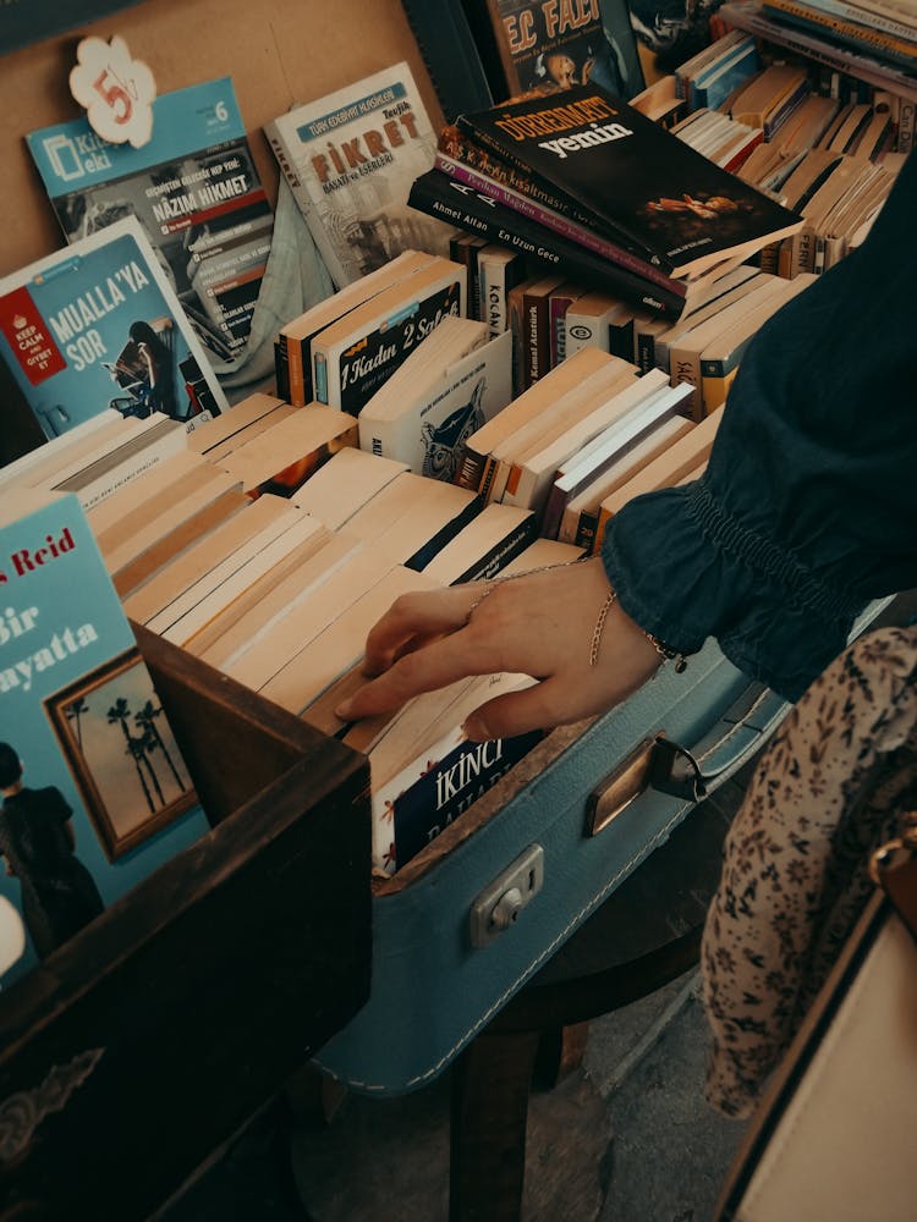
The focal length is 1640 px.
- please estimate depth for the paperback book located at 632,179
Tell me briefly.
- The paperback book located at 632,179 sits about 108.4 centimeters away.
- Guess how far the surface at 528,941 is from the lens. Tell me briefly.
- 93.0 centimeters from the camera.
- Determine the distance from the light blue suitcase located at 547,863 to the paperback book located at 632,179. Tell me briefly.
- About 46.4 centimeters apart.
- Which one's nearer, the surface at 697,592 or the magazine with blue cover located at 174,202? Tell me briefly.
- Pretty sure it's the surface at 697,592.
